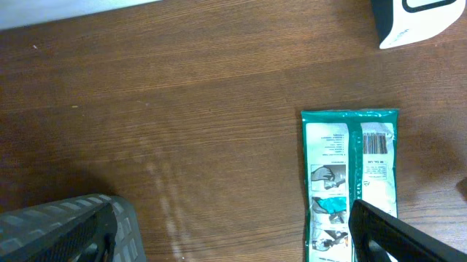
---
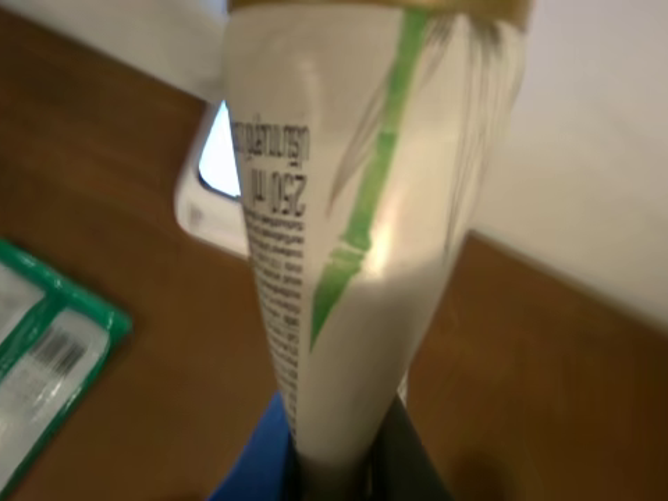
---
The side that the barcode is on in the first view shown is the right.
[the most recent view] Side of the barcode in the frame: left.
